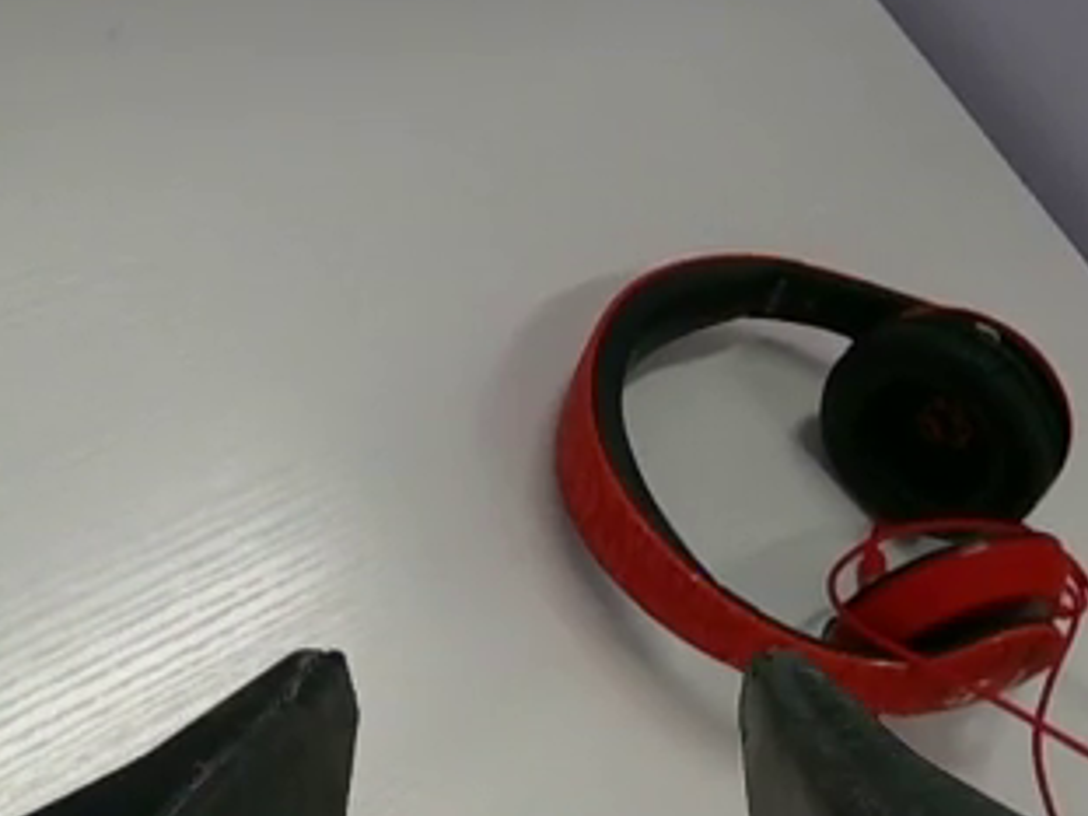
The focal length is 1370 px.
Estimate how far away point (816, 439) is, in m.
0.53
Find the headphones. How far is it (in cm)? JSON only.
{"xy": [946, 425], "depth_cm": 49.9}
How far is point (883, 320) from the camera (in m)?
0.52
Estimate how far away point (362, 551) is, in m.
0.43
